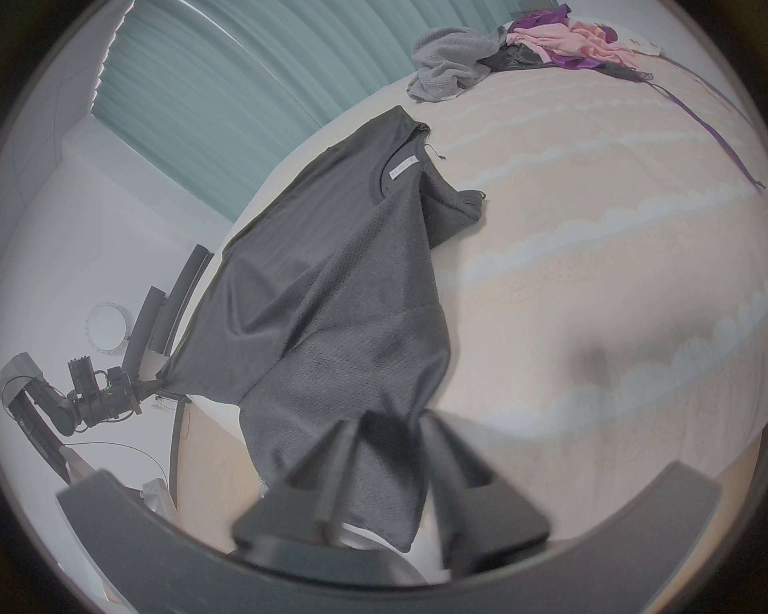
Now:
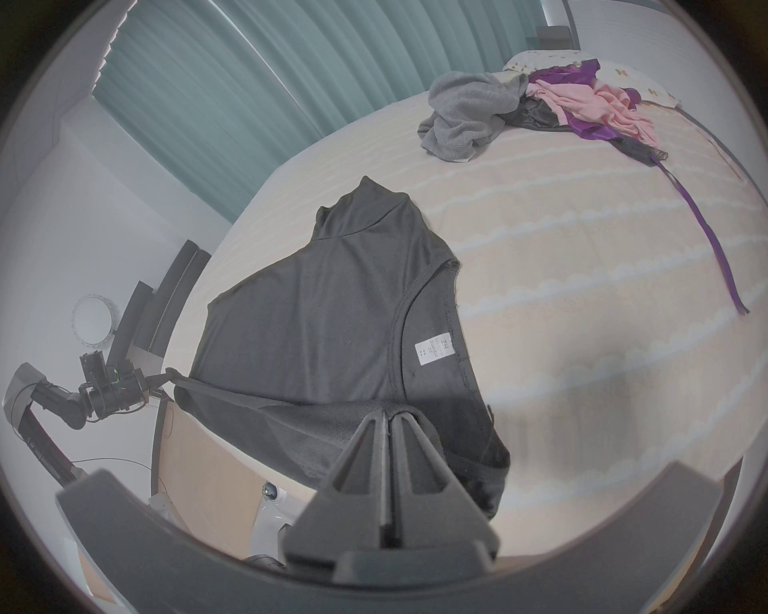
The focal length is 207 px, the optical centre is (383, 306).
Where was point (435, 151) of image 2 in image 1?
[422, 95]
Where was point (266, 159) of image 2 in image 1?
[267, 157]
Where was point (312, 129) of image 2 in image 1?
[311, 123]
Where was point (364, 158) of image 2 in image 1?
[357, 124]
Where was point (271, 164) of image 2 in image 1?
[272, 163]
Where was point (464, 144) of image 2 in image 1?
[448, 80]
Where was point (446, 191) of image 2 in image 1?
[435, 118]
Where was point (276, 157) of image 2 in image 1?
[277, 155]
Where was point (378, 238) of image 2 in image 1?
[367, 164]
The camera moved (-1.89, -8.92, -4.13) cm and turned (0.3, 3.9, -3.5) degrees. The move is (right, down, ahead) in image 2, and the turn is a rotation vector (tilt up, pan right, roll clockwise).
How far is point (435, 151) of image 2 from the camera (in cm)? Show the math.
Same point in image 1: (422, 95)
Lens distortion: too large to triangulate
Depth ≈ 30.6 cm
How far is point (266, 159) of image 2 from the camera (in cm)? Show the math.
Same point in image 1: (267, 157)
Lens distortion: too large to triangulate
Depth ≈ 144.0 cm
